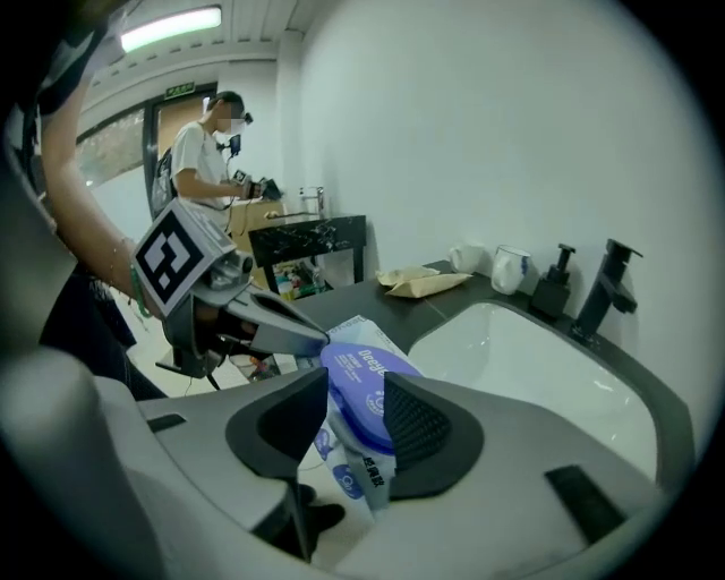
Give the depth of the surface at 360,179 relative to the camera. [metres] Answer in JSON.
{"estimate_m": 0.700}
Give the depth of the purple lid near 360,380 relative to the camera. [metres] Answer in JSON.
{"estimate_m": 0.126}
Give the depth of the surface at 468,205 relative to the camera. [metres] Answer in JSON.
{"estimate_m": 0.375}
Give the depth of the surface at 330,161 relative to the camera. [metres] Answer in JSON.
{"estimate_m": 0.875}
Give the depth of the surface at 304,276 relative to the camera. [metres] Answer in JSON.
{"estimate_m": 1.213}
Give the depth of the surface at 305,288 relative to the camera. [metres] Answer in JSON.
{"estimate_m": 1.029}
